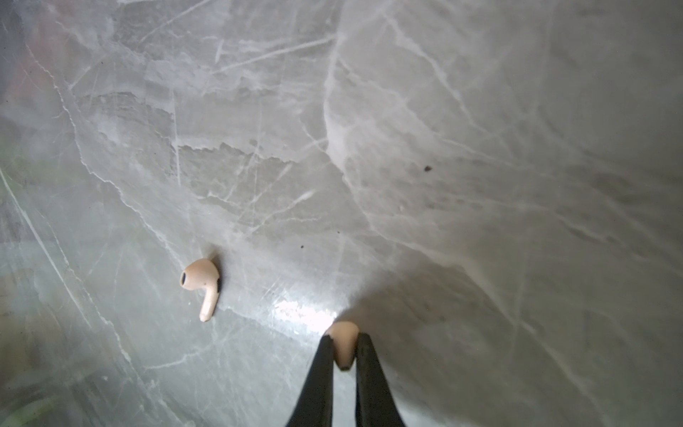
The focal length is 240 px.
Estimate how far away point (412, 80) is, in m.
0.092
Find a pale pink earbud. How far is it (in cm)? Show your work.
Location: (200, 274)
Opposite edges: (191, 263), (215, 306)
Apparent size = √((215 - 191)² + (306 - 263)²) = 49 px
Actual size ≈ 2.6 cm
Distance from the camera = focal length × actual size / apparent size = 240 × 2.6 / 49 = 12.7 cm
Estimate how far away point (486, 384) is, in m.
0.088
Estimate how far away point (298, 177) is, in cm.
11.1
